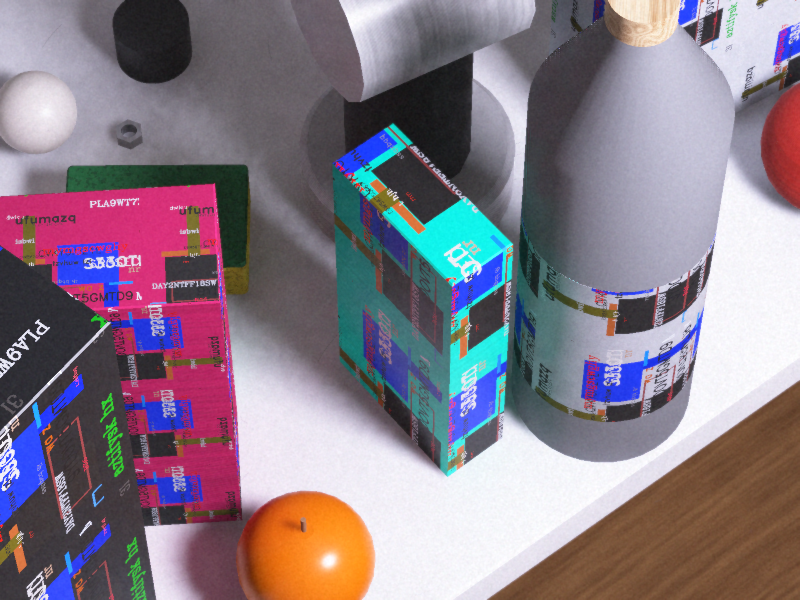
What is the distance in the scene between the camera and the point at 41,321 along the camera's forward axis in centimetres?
110.3

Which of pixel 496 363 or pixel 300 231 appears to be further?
pixel 300 231

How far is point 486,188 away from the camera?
1464mm

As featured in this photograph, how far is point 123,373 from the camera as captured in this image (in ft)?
4.203

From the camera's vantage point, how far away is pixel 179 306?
1.238 metres

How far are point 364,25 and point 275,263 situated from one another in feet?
0.644

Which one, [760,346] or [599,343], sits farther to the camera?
[760,346]

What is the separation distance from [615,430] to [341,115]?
0.736ft

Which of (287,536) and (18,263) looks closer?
(18,263)

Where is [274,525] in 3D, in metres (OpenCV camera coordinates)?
(-0.057, 0.103, 1.339)

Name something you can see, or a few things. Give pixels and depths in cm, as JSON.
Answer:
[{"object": "cylinder", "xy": [152, 39], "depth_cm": 152.4}, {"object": "ball", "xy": [36, 112], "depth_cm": 148.5}]

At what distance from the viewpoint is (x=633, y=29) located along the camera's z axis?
3.864 ft

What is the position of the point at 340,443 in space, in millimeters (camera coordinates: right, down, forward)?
(-29, 70, 1427)

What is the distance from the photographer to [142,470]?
135.6 centimetres

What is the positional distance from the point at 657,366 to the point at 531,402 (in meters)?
0.080

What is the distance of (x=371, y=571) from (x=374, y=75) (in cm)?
22.8

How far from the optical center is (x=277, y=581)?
1332 mm

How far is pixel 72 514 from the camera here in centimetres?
117.3
